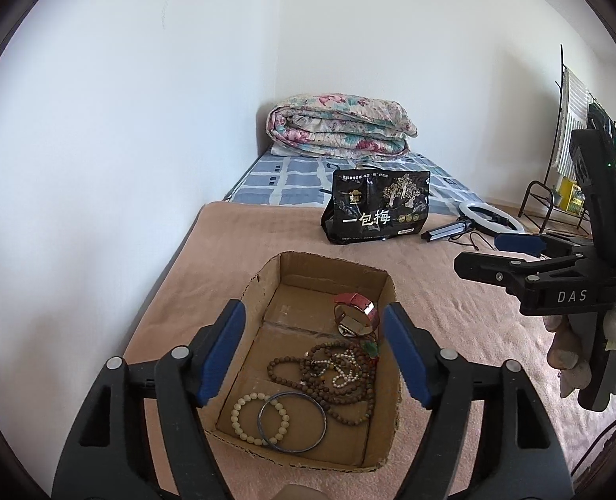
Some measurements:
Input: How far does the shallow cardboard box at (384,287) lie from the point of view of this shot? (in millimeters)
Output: 330
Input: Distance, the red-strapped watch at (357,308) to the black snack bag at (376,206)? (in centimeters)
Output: 26.8
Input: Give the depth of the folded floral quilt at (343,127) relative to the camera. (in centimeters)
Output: 105.1
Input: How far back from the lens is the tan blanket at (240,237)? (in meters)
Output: 0.487
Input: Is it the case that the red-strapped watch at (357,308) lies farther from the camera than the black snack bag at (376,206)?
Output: No.
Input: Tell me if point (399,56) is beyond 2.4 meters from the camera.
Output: No.
